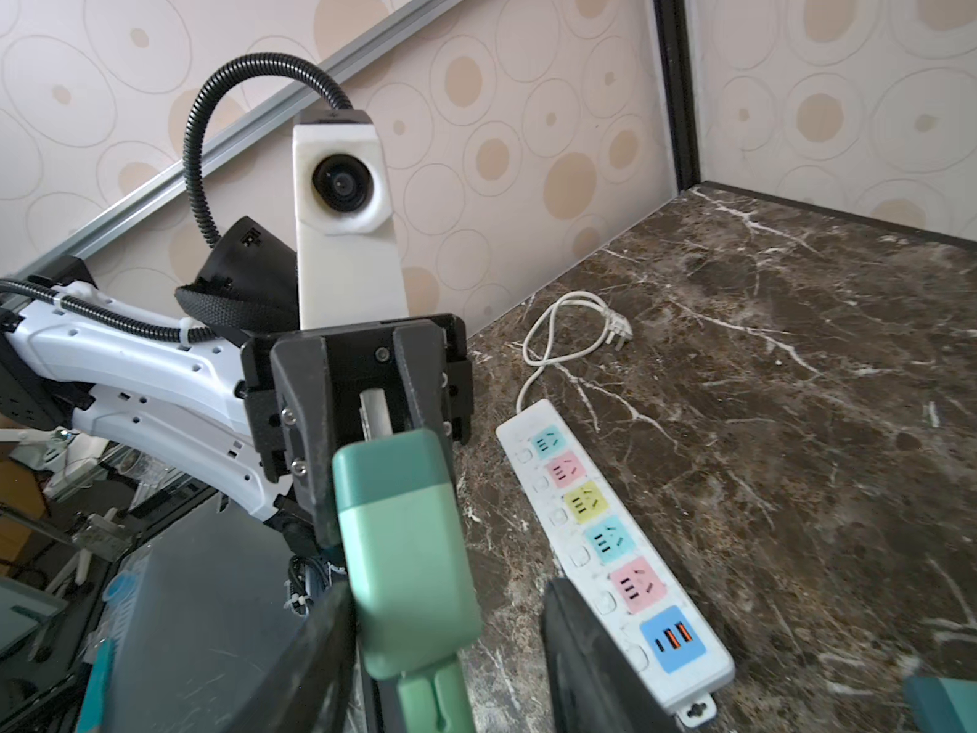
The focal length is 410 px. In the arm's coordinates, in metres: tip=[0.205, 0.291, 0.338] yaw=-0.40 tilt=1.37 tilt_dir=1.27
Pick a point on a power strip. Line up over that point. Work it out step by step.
Power strip: at (568, 544)
Spot straight below the gripper: (452, 603)
Offset right in the image ≈ -0.019 m (as if seen from straight overhead; perspective puts the point's pixel right of the landing spot)
Offset up in the image ≈ 0.165 m
Image right, in the arm's axes = (cos(yaw), sin(yaw)) = (cos(-0.40), sin(-0.40)) = (0.921, -0.389)
Image up, in the arm's axes = (-sin(yaw), cos(yaw)) = (0.389, 0.921)
Move = offset right × image right + offset up × image up = -0.019 × (0.921, -0.389) + 0.165 × (0.389, 0.921) = (0.047, 0.159) m
Goal = tip + move = (0.205, 0.291) + (0.047, 0.159) = (0.252, 0.450) m
Distance to move = √(0.047² + 0.159²) = 0.166 m
Already lined up (within 0.02 m)? 0.166 ≥ 0.02, so no
